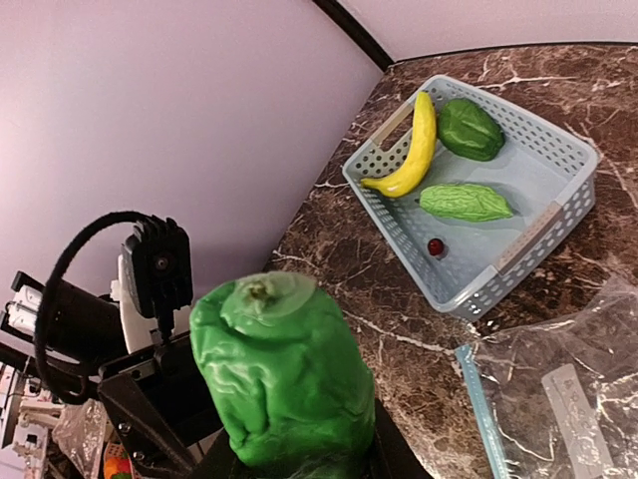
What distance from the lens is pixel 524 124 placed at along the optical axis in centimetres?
31.0

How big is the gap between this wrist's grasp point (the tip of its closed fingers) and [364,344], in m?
0.348

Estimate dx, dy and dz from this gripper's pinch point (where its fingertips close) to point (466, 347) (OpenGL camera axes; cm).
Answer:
(14.6, -4.8, -19.3)

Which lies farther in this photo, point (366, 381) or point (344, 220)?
point (344, 220)

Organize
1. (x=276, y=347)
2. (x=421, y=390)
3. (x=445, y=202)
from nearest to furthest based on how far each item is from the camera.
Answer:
(x=276, y=347)
(x=421, y=390)
(x=445, y=202)

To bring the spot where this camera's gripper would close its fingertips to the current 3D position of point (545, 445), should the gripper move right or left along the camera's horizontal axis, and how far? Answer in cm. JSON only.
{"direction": "right", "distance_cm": 20.8}

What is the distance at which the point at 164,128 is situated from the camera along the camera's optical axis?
22.60 inches

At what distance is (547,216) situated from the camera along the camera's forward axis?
0.775 feet

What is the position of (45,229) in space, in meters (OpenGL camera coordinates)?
(-0.487, 0.021, -0.499)

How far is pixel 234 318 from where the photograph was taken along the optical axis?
0.068 meters

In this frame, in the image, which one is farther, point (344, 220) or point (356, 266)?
point (344, 220)

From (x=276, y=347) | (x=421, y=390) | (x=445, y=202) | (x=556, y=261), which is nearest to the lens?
(x=276, y=347)

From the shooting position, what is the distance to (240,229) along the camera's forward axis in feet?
2.285

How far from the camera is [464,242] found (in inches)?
15.05

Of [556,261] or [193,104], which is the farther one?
[193,104]

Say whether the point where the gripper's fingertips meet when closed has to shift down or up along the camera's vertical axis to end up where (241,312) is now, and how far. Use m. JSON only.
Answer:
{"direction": "up", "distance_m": 0.037}

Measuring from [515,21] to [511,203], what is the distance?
1.150ft

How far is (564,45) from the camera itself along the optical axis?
368mm

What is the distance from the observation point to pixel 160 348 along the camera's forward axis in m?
0.185

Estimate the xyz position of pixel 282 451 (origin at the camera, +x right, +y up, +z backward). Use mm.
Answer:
(-6, -45, -64)

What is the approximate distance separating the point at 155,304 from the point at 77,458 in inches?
32.56

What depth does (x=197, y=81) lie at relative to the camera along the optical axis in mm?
581

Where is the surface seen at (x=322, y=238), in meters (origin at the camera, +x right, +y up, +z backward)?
(0.022, 0.004, -0.601)

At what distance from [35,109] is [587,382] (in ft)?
2.767

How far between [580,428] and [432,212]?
0.975 ft

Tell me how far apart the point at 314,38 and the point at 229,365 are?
772 millimetres

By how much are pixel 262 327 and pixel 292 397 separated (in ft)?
0.050
